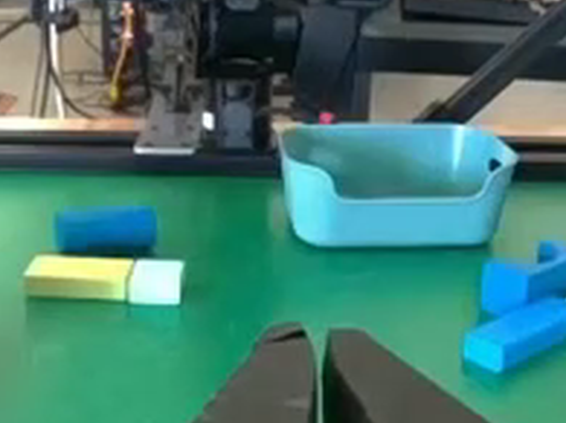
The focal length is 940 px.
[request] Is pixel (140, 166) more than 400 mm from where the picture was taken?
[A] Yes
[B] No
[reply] [A]
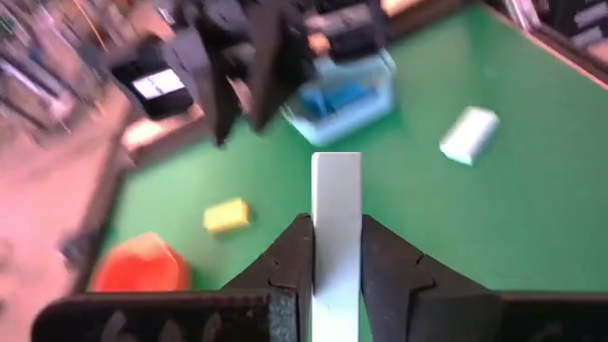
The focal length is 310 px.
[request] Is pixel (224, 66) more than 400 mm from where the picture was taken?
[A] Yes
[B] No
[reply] [B]
